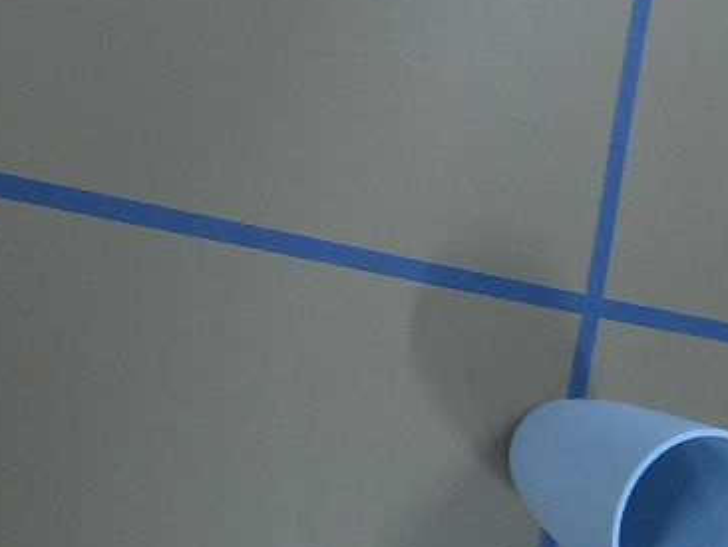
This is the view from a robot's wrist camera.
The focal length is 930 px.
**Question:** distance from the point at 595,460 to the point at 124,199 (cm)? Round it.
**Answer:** Close to 22 cm.

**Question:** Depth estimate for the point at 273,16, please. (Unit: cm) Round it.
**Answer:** Close to 41 cm.

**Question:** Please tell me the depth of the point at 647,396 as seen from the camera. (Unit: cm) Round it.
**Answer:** I'd estimate 48 cm.

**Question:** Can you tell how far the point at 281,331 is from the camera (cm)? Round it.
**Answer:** Roughly 42 cm from the viewpoint.

